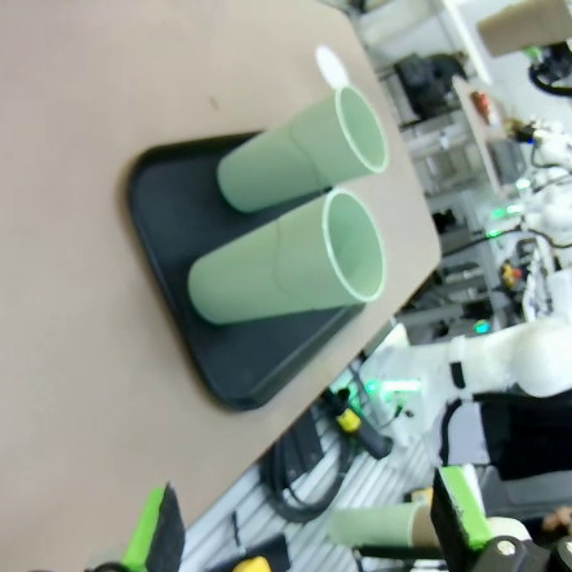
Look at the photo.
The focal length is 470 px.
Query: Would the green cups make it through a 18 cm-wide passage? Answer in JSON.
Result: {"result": true}
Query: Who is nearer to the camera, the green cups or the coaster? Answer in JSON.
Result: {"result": "green cups"}
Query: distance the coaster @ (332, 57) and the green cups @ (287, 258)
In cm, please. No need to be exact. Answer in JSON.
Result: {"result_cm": 61}
